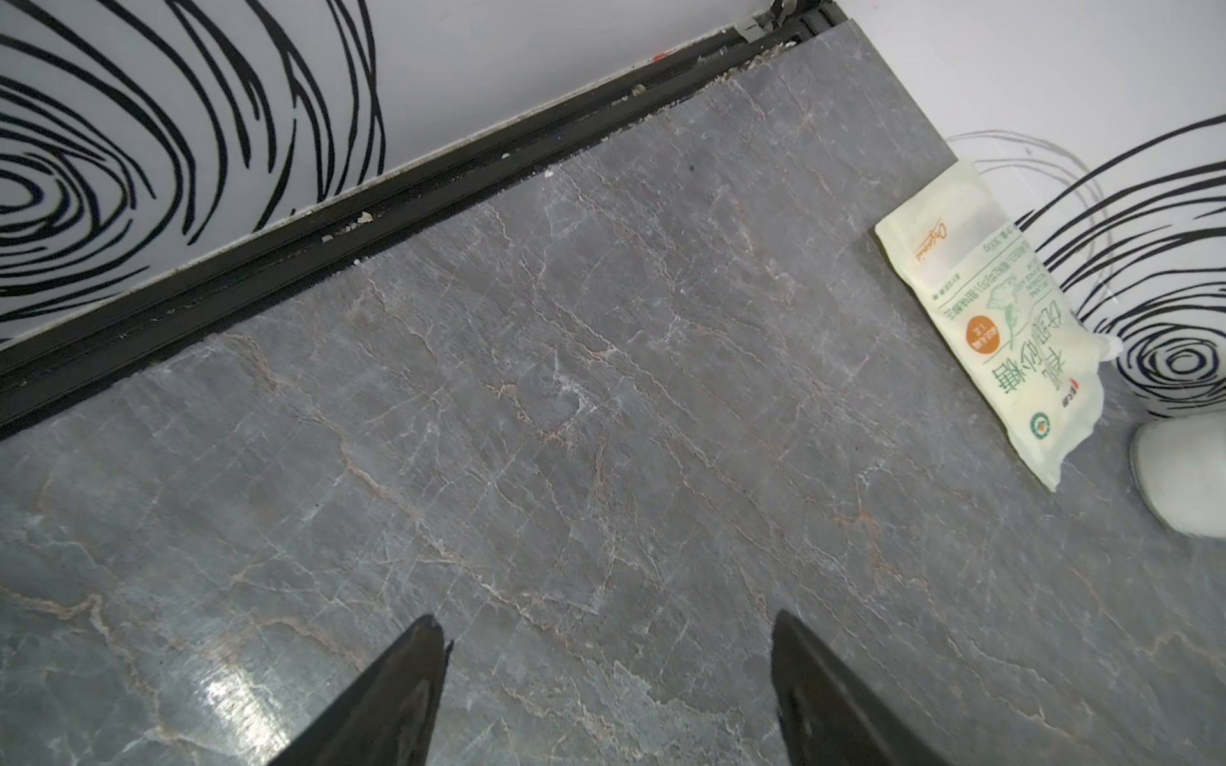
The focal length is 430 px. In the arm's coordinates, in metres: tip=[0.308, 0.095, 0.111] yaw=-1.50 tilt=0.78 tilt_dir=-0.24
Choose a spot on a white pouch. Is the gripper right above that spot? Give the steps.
White pouch: pixel (993, 301)
Spot straight below the gripper: (535, 575)
Gap right in the image: about 0.312 m
Gap up in the image: about 0.160 m
Image right, in the arm's axes = (cos(yaw), sin(yaw)) = (cos(-1.50), sin(-1.50)) = (0.071, -0.997)
Image up, in the arm's axes = (-sin(yaw), cos(yaw)) = (0.997, 0.071)
Move = gap right * image right + gap up * image up = 0.312 * (0.071, -0.997) + 0.160 * (0.997, 0.071) = (0.182, -0.300) m
New position = tip + move = (0.308, 0.095) + (0.182, -0.300) = (0.490, -0.205) m
Distance to move = sqrt(0.182^2 + (-0.300)^2) = 0.351 m
Lined up (within 0.02 m)? 0.351 >= 0.02, so no
